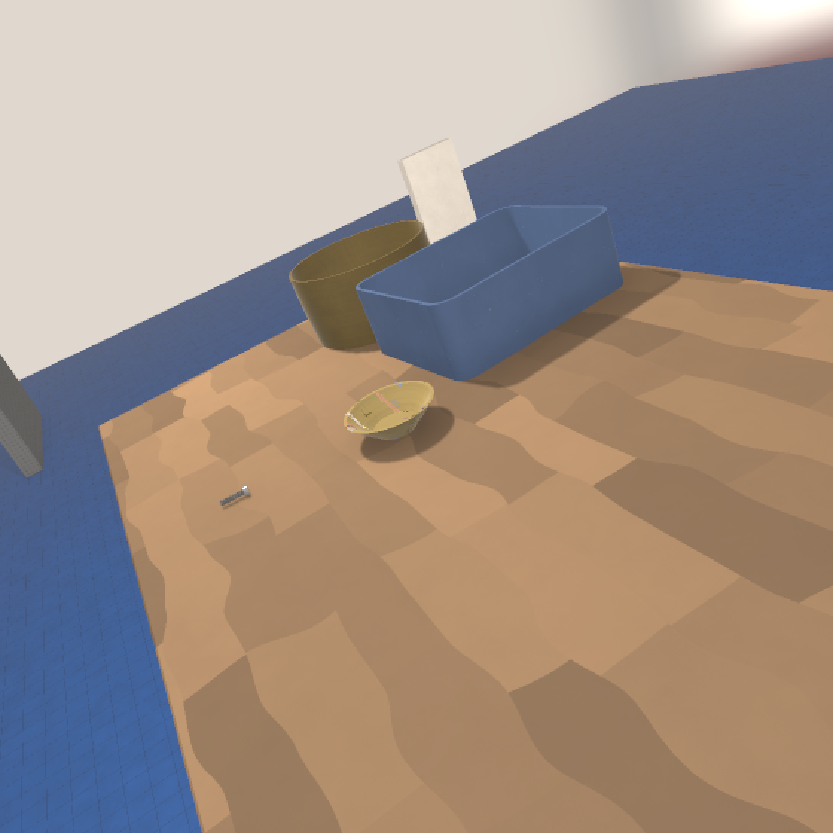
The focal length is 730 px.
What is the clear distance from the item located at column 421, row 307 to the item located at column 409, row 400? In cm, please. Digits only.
4.5

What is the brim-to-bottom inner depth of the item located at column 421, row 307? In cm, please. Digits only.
8.5

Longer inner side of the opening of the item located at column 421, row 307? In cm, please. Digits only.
24.1

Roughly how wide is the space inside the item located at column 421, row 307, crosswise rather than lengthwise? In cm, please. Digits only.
19.6

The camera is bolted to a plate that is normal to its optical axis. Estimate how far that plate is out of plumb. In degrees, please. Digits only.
26

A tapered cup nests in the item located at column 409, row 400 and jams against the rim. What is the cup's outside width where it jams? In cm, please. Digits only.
8.8

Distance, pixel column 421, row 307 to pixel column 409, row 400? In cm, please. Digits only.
9.8

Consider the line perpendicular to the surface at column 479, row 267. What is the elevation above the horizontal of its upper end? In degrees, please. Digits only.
0

